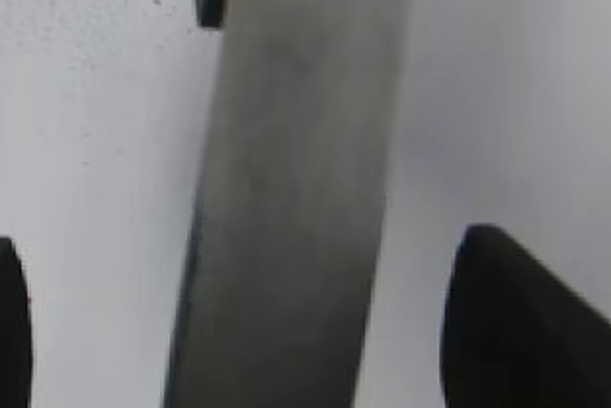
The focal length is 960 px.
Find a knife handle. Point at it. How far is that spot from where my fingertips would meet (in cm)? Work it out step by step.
Where the fingertips would meet: pixel (244, 312), depth ≈ 12.1 cm
Knife handle: pixel (299, 147), depth ≈ 8.6 cm
Ahead = object depth - fingertip depth = 8.6 - 12.1 = -3.5 cm
Right of the fingertips ≈ 0.5 cm
Down from the fingertips ≈ -2.2 cm
Total distance = √(ahead² + right² + down²) = √((-3.5)² + 0.5² + (-2.2)²) = 4.2 cm
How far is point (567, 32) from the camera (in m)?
0.235
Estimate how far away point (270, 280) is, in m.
0.089
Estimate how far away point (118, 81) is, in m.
0.229
